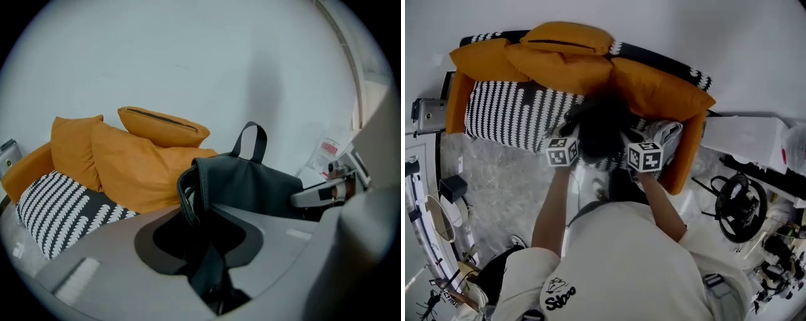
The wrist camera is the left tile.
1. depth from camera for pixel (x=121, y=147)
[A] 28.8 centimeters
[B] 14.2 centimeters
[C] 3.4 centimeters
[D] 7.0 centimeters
A
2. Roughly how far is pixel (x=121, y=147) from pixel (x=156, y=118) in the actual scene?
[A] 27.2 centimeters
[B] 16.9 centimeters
B
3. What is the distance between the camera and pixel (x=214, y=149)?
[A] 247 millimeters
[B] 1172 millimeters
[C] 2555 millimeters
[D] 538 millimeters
D
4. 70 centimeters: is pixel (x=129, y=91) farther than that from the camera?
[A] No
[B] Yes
A
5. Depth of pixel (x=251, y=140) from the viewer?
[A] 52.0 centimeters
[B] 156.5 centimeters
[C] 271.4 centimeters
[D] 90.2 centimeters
A
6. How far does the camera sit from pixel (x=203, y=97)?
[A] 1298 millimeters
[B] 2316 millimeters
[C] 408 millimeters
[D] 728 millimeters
C
